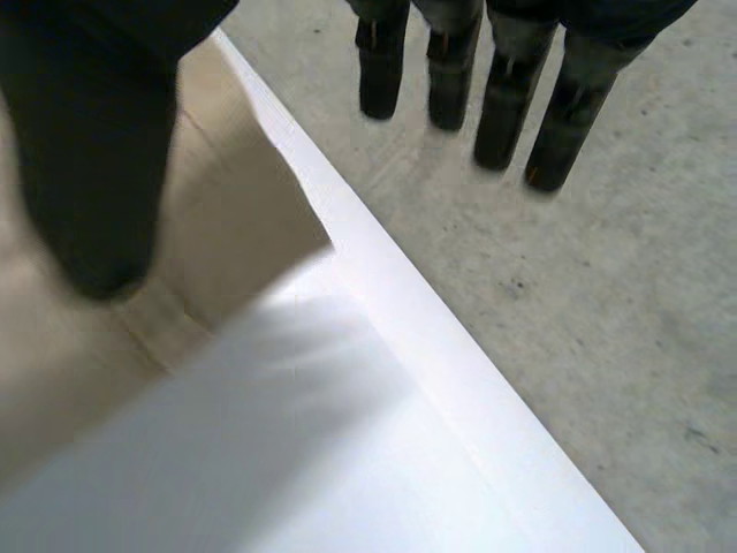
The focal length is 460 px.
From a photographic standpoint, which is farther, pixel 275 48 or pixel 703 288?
pixel 275 48

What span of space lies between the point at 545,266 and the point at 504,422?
0.536 feet

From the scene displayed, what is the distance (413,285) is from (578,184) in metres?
0.19

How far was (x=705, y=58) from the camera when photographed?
391 millimetres

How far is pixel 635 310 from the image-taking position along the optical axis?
16.79 inches

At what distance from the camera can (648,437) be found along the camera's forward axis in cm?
42.5

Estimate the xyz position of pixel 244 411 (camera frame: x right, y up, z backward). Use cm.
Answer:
(-5.8, -6.7, -21.8)

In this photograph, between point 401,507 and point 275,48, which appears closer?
point 401,507

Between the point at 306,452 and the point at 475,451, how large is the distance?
0.16 metres

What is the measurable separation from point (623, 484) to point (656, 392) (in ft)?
0.32

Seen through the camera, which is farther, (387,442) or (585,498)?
(585,498)

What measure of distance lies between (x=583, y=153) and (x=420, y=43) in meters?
0.23

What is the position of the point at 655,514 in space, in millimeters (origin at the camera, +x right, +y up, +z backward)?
(275, -228, -424)

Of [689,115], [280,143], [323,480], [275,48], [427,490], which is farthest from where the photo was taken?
[275,48]

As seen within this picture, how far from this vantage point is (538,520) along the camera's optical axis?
1.093ft

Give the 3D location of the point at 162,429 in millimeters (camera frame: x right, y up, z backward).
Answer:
(-82, -64, -184)

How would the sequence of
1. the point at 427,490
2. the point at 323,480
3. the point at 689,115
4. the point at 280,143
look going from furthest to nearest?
the point at 280,143 > the point at 689,115 > the point at 427,490 > the point at 323,480

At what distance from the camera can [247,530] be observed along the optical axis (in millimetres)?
180

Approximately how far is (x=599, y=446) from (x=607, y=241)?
0.666 feet

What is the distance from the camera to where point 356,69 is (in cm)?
57.1

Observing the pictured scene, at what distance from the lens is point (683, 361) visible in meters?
0.41

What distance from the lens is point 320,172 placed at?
0.54m

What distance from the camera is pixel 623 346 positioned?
0.43 metres
